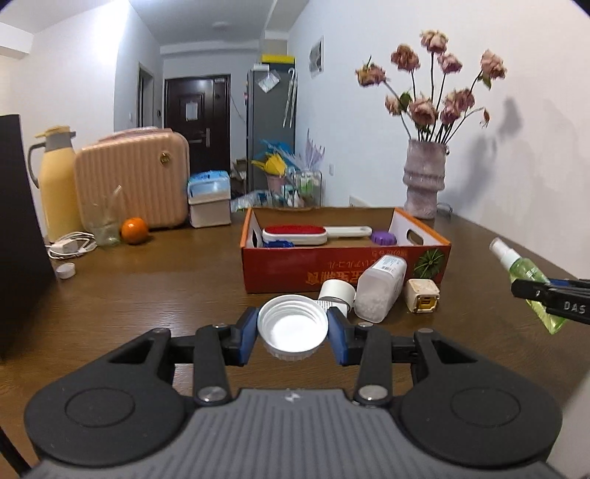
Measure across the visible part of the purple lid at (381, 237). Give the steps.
Actual size ≈ 5.6 cm
Opposite edges: (370, 237), (396, 239)
Size in the image = √((396 − 370)² + (239 − 237)²) = 26 px
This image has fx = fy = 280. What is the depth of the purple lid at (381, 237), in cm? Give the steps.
Depth = focal length × actual size / size in the image = 280 × 5.6 / 26 = 60.3 cm
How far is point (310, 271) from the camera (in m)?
0.380
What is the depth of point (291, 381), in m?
0.242
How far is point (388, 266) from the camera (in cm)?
33.1
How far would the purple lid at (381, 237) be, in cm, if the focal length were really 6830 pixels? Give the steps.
Depth = focal length × actual size / size in the image = 6830 × 5.6 / 26 = 1471.1 cm
